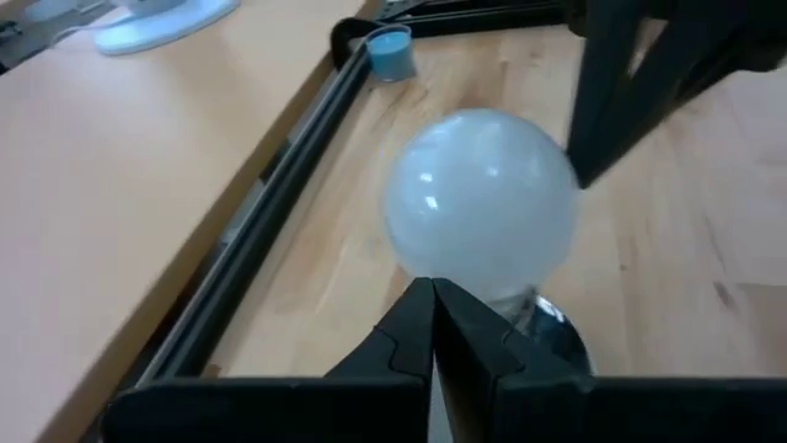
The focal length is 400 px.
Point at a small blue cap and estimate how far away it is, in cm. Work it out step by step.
Location: (392, 52)
Edges: (368, 56), (412, 51)
Size in the image = √((412 - 368)² + (56 - 51)²) = 44 px
True size ≈ 4.8 cm
Depth = focal length · true size / size in the image = 400 · 4.8 / 44 = 43.6 cm
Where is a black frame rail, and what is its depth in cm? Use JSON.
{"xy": [266, 211], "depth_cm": 31.4}
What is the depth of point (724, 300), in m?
0.211
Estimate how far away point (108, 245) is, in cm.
34.2
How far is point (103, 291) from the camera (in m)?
0.305
